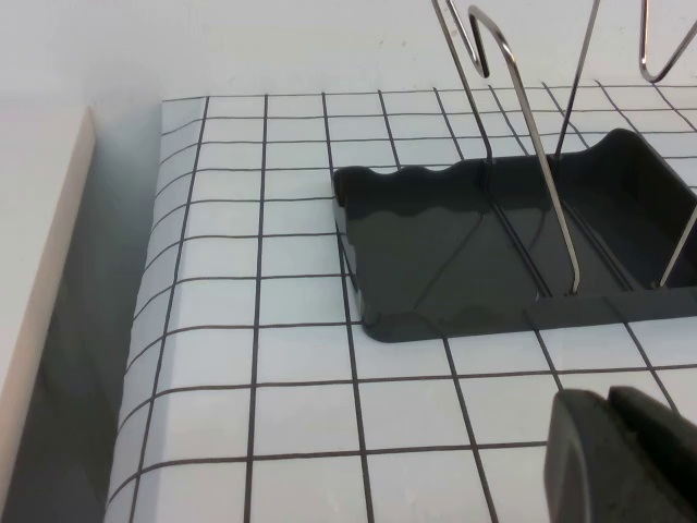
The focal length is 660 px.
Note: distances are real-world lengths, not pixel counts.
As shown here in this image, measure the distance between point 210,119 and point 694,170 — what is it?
385mm

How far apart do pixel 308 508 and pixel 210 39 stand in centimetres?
43.0

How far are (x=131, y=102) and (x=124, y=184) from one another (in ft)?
0.285

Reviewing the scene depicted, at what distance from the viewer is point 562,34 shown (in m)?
0.599

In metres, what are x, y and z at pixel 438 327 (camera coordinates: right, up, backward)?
(0.051, -0.031, -0.356)

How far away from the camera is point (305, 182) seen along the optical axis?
19.07 inches

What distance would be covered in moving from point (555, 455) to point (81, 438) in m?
0.746

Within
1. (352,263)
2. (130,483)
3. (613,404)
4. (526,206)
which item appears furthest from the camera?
(526,206)

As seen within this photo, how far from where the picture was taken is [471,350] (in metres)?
0.353

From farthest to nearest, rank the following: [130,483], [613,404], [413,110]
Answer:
[413,110], [130,483], [613,404]

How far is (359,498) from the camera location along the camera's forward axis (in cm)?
28.6

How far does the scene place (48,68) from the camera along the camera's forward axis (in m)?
0.574

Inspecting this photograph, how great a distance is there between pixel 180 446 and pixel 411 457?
10.7 cm

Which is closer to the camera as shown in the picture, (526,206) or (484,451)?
(484,451)

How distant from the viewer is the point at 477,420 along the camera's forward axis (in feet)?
1.043

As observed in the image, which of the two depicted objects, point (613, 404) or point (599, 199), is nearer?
point (613, 404)

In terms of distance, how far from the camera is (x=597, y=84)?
61.9 centimetres

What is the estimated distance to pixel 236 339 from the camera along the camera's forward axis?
0.359 meters

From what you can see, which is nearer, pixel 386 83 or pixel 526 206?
pixel 526 206

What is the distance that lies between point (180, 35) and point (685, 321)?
44.9 cm

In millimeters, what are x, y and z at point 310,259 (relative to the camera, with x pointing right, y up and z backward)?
(-21, 6, -412)

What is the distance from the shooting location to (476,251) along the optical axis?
42.6cm

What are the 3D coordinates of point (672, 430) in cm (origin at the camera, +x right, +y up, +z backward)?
(4.6, -2.3, -9.4)
